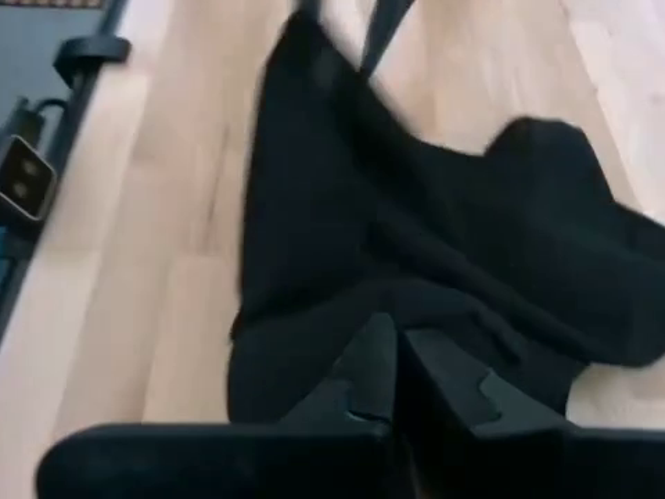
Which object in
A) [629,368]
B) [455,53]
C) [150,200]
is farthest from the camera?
[455,53]

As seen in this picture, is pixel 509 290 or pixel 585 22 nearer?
pixel 509 290

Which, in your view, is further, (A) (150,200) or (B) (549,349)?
(A) (150,200)

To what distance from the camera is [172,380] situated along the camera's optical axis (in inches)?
10.20

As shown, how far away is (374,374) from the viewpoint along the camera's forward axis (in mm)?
71

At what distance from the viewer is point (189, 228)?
30.7cm

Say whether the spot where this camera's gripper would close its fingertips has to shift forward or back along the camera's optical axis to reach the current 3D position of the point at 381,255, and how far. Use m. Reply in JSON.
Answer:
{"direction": "forward", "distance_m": 0.169}

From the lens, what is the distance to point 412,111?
35.6cm

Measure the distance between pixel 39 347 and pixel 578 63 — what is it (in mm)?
463

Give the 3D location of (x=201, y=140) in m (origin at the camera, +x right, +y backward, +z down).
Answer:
(-0.098, -0.344, -0.082)

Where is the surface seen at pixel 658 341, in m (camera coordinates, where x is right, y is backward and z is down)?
(0.198, -0.257, 0.056)

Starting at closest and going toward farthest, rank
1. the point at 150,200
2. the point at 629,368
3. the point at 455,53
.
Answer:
the point at 629,368 < the point at 150,200 < the point at 455,53

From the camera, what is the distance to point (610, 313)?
26.0 cm

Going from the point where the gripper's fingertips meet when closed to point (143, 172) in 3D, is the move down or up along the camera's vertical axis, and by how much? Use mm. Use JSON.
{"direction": "up", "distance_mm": 75}

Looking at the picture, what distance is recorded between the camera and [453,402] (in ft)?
0.21

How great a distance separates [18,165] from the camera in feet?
0.93

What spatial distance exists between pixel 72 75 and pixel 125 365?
0.860ft

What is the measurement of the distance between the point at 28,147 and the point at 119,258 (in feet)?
0.29

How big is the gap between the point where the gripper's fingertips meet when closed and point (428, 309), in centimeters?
15.0

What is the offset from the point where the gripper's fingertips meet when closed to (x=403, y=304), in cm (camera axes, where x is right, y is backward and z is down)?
(2.5, -14.7, 1.2)

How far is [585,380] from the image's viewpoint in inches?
9.98

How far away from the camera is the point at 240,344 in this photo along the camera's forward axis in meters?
0.26

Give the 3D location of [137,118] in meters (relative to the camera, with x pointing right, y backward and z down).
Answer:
(-0.151, -0.356, -0.102)

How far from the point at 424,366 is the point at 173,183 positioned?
288mm

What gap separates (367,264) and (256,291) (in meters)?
0.07

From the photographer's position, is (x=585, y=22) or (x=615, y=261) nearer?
(x=615, y=261)

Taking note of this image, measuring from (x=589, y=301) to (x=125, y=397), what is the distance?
0.28m
